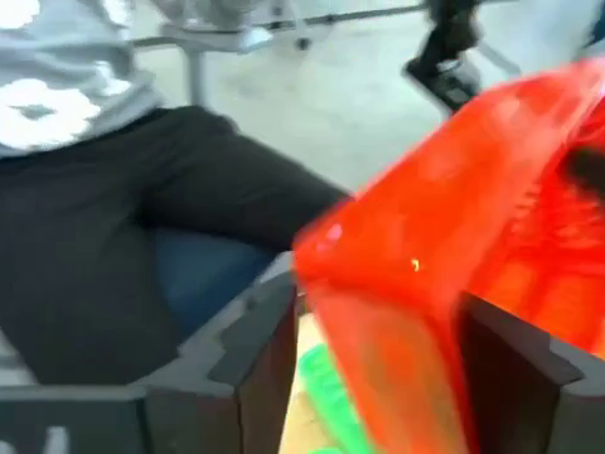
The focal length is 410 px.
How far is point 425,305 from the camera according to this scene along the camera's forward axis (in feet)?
0.282

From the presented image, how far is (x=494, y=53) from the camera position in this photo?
2477mm

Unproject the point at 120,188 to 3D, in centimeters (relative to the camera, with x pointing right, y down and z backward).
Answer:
(-25.5, -5.4, -59.7)

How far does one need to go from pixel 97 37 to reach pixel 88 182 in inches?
7.34

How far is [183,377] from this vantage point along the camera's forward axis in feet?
0.198

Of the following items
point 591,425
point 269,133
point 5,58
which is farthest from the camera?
point 269,133

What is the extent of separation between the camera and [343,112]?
6.425ft

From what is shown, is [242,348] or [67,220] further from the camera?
[67,220]

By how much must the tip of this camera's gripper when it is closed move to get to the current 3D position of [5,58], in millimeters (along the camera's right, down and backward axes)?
(-346, -205, -370)

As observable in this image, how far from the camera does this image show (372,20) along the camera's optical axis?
2.635 meters

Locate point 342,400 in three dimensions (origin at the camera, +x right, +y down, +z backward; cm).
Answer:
(3.1, 13.3, -31.1)

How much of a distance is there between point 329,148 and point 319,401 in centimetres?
155.6

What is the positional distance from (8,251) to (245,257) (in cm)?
29.6

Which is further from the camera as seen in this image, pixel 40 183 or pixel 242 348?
pixel 40 183

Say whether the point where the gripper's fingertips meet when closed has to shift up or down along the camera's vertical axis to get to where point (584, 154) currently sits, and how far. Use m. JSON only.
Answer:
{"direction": "up", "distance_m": 0.051}

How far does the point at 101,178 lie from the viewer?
587 millimetres

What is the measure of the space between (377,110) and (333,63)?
0.422m

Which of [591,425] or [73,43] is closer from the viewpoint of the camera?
[591,425]

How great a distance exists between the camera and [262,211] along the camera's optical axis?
628 millimetres

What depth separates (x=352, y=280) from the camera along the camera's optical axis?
0.311 ft

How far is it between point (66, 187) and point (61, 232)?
6.4 cm

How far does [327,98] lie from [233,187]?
151.0 centimetres

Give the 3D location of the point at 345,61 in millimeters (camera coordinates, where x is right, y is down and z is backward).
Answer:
(246, -924, -2262)

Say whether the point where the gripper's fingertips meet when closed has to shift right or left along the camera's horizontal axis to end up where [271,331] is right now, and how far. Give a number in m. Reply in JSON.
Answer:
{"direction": "left", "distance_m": 0.026}

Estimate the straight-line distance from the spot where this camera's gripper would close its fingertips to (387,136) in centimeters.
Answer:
187.8

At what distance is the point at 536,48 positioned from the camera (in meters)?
2.608

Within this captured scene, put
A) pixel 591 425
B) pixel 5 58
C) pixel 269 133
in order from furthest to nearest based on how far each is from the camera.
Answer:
pixel 269 133, pixel 5 58, pixel 591 425
